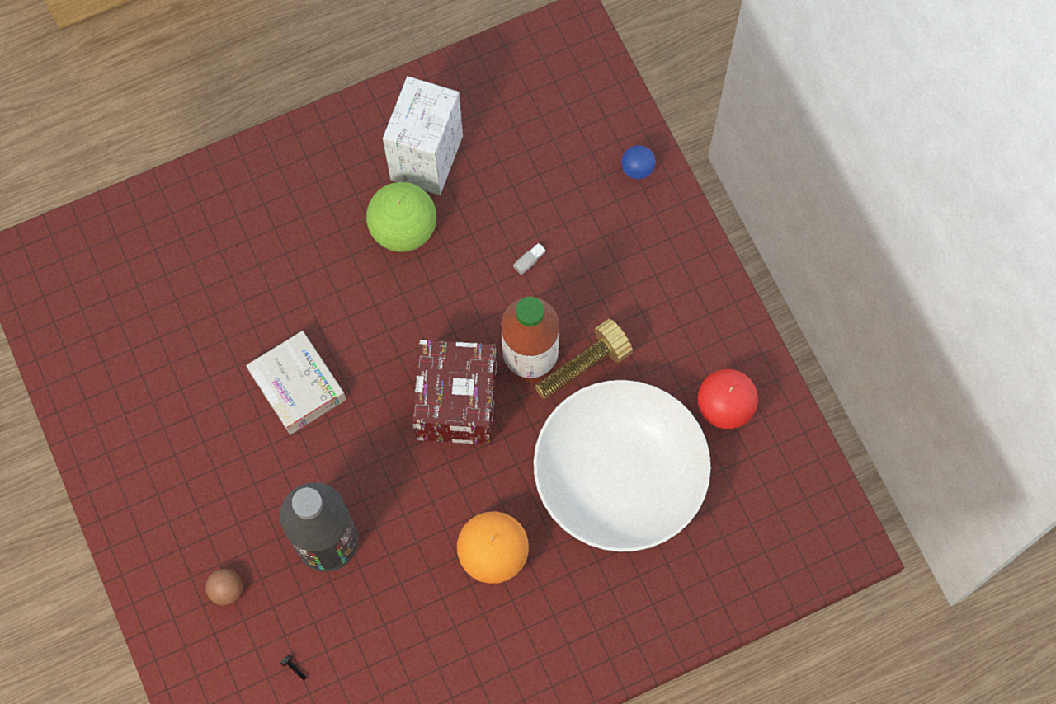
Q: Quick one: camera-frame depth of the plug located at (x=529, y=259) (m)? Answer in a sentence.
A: From the viewpoint of this photo, the plug located at (x=529, y=259) is 2.09 meters away.
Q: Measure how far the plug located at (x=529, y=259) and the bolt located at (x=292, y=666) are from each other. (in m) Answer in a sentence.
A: Going straight from the plug located at (x=529, y=259) to the bolt located at (x=292, y=666) covers 0.54 meters.
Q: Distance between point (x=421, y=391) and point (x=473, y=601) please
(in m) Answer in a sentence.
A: Taking depth into account, point (x=421, y=391) and point (x=473, y=601) are 0.24 meters apart.
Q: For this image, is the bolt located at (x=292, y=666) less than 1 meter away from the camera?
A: No
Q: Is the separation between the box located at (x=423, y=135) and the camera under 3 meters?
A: Yes
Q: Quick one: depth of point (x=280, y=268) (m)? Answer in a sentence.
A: Point (x=280, y=268) is at a depth of 2.10 meters.
